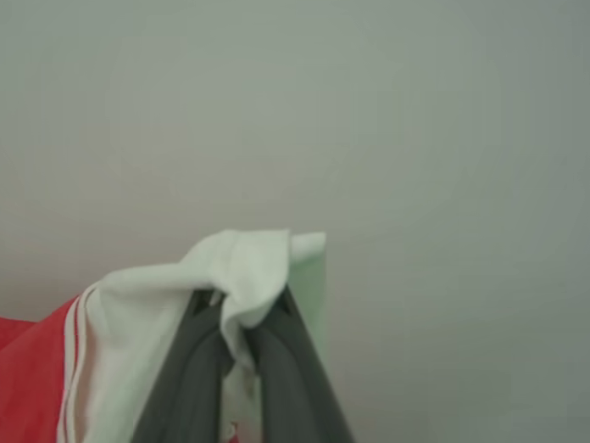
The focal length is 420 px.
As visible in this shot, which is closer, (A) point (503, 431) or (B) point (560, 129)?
(B) point (560, 129)

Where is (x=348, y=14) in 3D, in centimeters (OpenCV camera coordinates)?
(2.9, -11.3, 23.2)

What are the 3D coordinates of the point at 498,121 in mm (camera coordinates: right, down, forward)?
(114, -56, 249)

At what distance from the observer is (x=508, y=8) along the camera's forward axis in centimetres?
22.7

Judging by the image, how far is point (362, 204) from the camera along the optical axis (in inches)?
10.81

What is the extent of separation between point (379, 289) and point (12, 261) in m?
0.29

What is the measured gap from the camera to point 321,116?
25.4cm

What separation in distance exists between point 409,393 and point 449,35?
256mm

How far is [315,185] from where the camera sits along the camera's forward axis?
0.27m

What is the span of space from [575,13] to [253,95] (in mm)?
173

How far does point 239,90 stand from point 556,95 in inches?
6.92

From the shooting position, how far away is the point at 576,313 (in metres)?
0.29

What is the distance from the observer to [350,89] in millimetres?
247

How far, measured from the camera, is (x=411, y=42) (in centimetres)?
23.6

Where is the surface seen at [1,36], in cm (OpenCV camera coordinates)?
(-19.1, -12.2, 24.6)

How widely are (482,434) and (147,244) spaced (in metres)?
0.31

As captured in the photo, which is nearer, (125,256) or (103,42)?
(103,42)

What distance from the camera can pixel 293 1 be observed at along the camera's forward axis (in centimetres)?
23.1

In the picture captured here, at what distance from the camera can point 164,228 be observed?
293 millimetres

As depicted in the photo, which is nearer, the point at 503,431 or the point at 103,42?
the point at 103,42

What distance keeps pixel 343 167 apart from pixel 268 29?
93 millimetres
